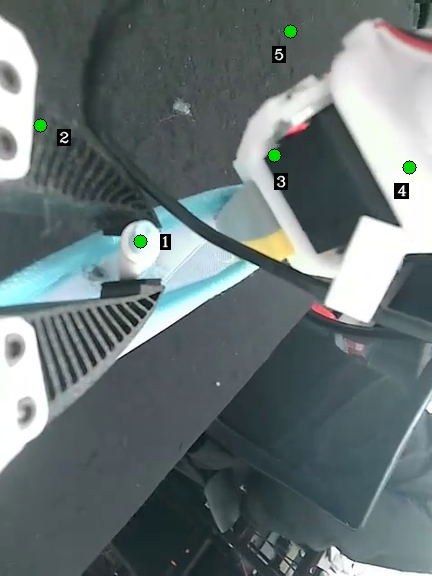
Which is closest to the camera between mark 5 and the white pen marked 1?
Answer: The white pen marked 1.
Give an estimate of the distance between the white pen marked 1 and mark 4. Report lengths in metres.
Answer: 0.07 m.
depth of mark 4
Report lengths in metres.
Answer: 0.09 m.
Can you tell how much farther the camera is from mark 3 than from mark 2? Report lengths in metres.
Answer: 0.02 m.
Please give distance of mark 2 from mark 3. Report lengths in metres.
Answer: 0.05 m.
